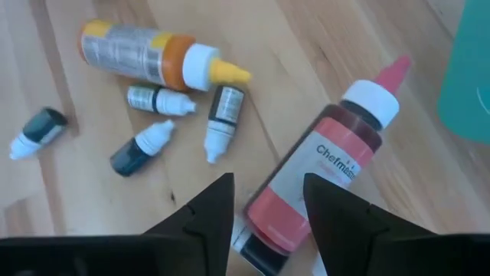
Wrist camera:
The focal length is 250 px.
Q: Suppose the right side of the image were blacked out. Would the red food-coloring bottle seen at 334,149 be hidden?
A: Yes.
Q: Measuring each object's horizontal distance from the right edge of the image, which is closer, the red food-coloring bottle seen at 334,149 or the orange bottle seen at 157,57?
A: The red food-coloring bottle.
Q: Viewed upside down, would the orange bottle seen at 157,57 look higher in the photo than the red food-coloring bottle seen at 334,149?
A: No.
